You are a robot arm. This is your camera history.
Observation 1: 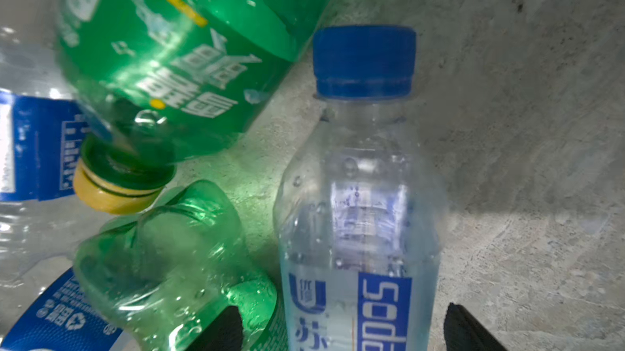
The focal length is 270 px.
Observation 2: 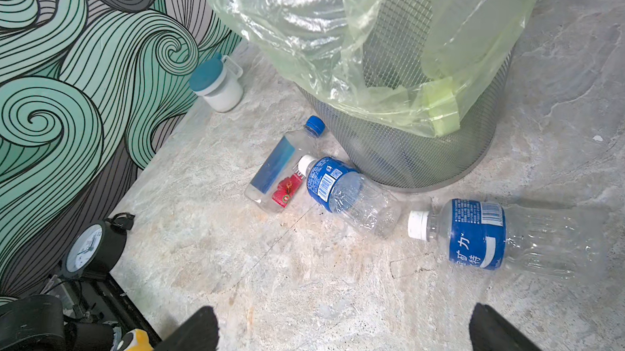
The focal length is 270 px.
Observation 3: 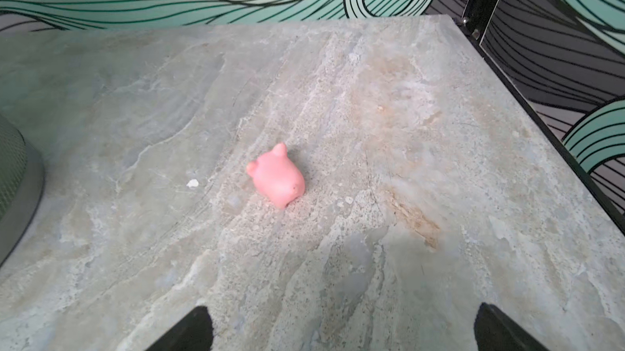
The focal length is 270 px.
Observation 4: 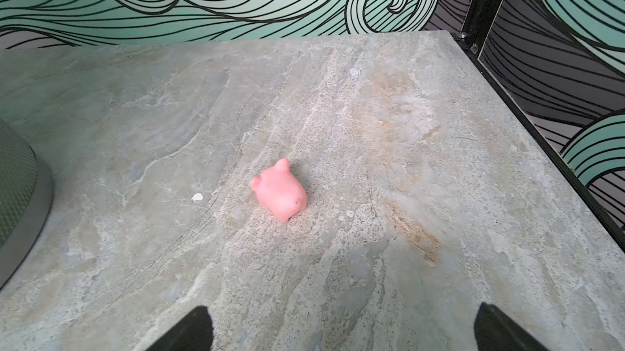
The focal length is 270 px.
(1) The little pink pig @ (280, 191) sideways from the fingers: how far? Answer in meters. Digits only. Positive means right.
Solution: -0.041
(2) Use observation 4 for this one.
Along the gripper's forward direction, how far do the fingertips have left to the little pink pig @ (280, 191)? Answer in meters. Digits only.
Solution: 0.102
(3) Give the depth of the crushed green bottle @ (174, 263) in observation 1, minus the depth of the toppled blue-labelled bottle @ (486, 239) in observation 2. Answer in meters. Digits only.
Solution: -0.138
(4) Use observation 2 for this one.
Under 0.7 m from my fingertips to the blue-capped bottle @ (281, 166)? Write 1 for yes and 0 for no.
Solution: 1
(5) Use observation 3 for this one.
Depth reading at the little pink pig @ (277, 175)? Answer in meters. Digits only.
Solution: 0.186
